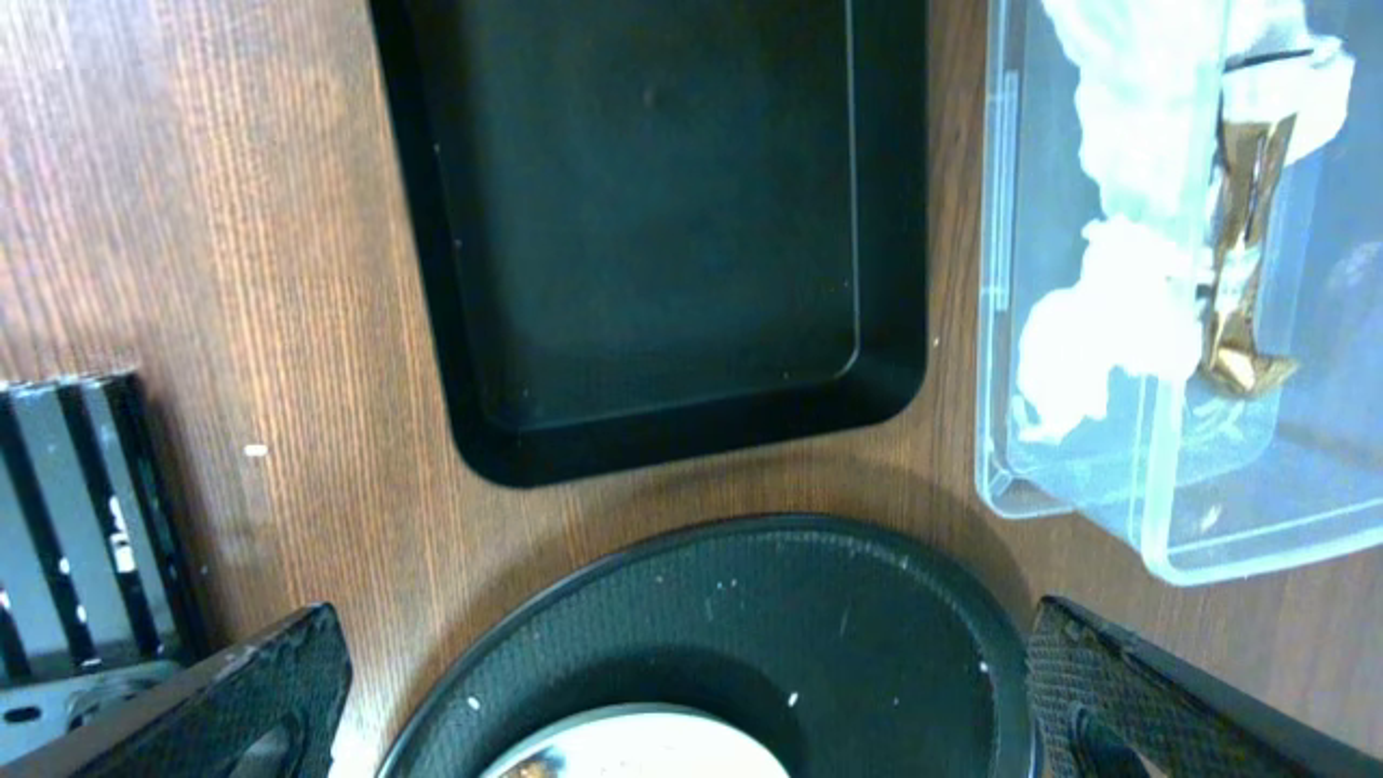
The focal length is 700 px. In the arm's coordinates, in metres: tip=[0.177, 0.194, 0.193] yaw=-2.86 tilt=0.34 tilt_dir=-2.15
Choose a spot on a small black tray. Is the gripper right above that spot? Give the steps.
Small black tray: pixel (664, 150)
Going straight down, the gripper lands at: (560, 359)
Offset right in the picture ≈ 0.043 m
Offset up in the picture ≈ 0.083 m
Picture right, in the arm's axes = (cos(yaw), sin(yaw)) = (cos(-2.86), sin(-2.86)) = (-0.961, -0.278)
Picture up, in the arm's axes = (-sin(yaw), cos(yaw)) = (0.278, -0.961)
Move = offset right × picture right + offset up × picture up = 0.043 × (-0.961, -0.278) + 0.083 × (0.278, -0.961) = (-0.018, -0.092) m
Goal = tip + move = (0.177, 0.194) + (-0.018, -0.092) = (0.159, 0.102) m
Length of the move = √((-0.018)² + (-0.092)²) = 0.094 m
Lined up (within 0.02 m)? 0.094 ≥ 0.02, so no
